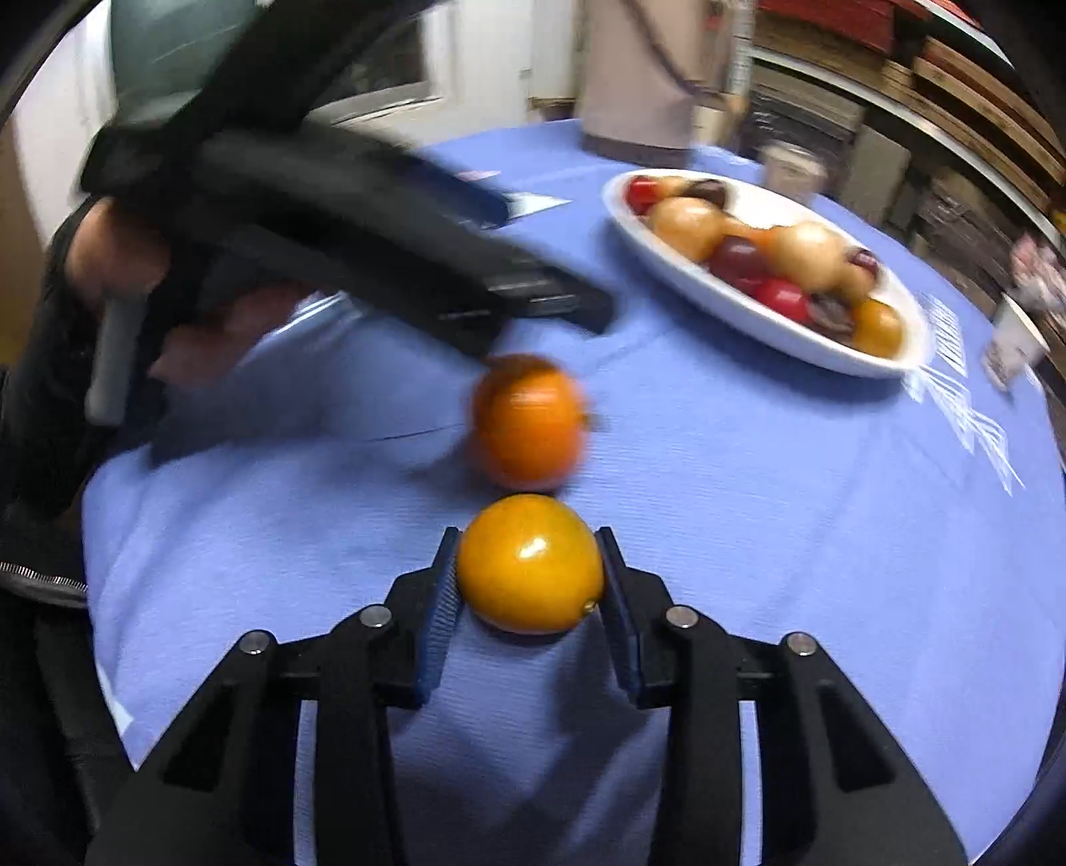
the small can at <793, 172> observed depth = 26.8 cm.
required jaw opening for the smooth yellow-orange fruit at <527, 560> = 3.8 cm.
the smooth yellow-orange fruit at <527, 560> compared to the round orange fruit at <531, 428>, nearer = The smooth yellow-orange fruit.
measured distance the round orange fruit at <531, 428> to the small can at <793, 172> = 38.9 cm.
